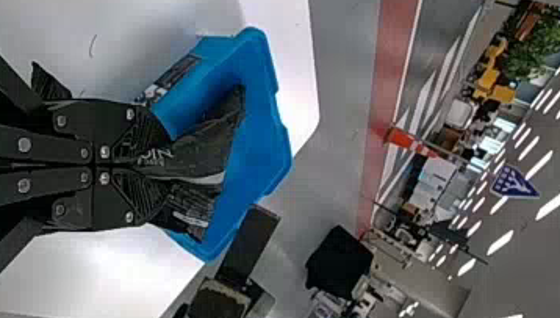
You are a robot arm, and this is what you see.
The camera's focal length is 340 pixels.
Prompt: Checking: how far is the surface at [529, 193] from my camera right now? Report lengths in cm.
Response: 396 cm

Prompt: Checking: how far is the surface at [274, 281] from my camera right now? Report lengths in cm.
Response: 408 cm

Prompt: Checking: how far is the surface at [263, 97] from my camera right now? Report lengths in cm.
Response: 48 cm

